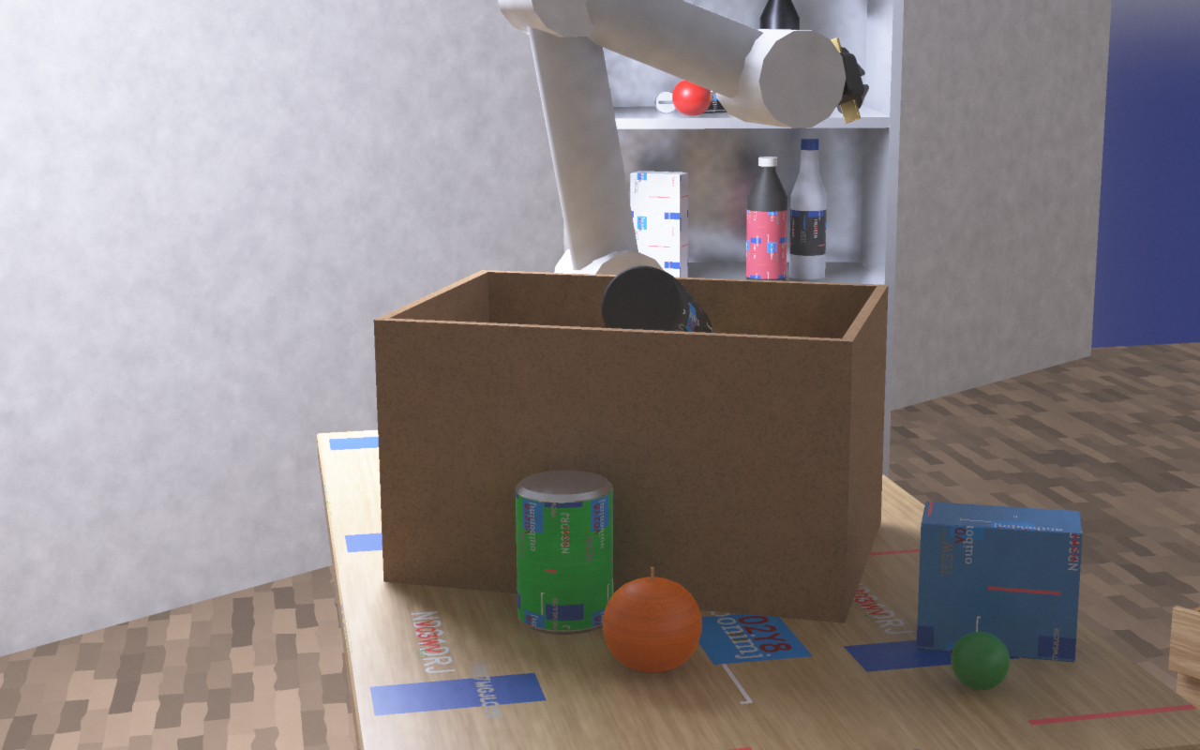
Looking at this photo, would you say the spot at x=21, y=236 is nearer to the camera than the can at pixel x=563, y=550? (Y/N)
N.
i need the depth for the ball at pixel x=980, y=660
Approx. 1.12 m.
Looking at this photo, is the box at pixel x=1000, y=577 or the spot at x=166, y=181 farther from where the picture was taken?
The spot at x=166, y=181.
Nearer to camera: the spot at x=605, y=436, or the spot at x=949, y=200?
The spot at x=605, y=436.
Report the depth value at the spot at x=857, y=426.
Approx. 1.28 m.
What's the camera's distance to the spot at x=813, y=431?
Approx. 1.24 m.
